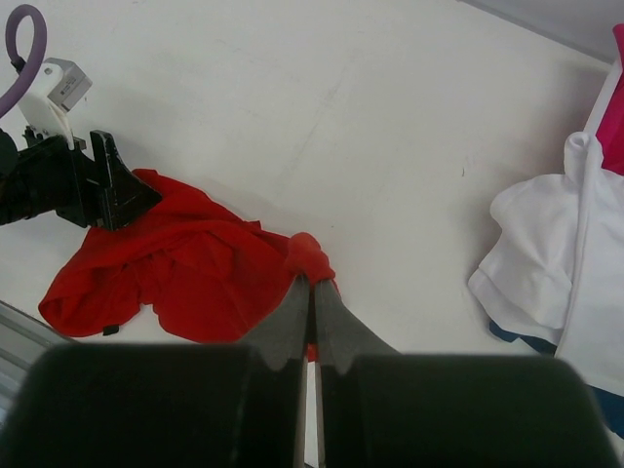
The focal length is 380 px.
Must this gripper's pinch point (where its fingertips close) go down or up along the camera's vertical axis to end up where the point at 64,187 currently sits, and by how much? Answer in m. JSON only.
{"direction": "up", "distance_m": 0.065}

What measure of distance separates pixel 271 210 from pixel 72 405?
0.46 metres

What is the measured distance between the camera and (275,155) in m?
0.51

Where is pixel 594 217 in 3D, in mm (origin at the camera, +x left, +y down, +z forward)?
(-274, -21, 367)

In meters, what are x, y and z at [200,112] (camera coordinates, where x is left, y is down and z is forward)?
(0.156, -0.175, 0.524)

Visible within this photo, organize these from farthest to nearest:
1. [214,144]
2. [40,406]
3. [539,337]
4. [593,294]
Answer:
[214,144]
[539,337]
[593,294]
[40,406]

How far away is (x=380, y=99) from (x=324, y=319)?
512 mm

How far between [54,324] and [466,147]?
1.850ft

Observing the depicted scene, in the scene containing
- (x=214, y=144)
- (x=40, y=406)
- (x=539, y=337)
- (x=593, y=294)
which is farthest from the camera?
(x=214, y=144)

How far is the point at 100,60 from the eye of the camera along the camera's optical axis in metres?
0.54

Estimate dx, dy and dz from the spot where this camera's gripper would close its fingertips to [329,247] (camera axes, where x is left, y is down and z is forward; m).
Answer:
(-0.022, -0.008, 0.334)

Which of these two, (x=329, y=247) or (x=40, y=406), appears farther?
(x=329, y=247)

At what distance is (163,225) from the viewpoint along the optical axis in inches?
17.26

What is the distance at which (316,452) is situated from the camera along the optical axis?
1.367ft

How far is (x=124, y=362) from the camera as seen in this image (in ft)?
0.11

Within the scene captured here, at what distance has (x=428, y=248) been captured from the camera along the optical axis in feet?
1.61

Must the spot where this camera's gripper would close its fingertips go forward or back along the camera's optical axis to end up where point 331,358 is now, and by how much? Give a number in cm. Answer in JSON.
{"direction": "back", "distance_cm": 7.7}

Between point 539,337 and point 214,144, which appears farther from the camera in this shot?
point 214,144

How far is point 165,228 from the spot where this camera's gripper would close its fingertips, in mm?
324

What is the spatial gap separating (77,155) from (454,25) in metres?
0.57

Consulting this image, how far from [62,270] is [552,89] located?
0.71 meters

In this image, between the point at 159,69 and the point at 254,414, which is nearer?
the point at 254,414

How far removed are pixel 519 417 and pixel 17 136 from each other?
2.096 ft

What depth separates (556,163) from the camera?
1.766ft

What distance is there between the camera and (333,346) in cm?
7.9

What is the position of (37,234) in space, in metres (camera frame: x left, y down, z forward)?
(0.342, -0.006, 0.468)

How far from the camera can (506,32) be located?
59.9 cm
